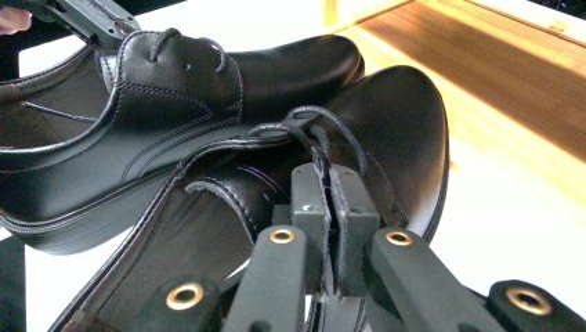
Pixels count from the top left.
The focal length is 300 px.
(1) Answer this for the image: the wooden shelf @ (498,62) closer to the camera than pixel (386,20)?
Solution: Yes.
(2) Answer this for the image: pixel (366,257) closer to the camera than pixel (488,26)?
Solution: Yes.
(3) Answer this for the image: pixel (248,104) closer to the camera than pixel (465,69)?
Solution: Yes.
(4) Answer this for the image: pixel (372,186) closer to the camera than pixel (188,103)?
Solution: Yes.
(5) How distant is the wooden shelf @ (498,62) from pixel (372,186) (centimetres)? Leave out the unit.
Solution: 25
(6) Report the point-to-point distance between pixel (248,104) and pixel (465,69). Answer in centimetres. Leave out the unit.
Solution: 22
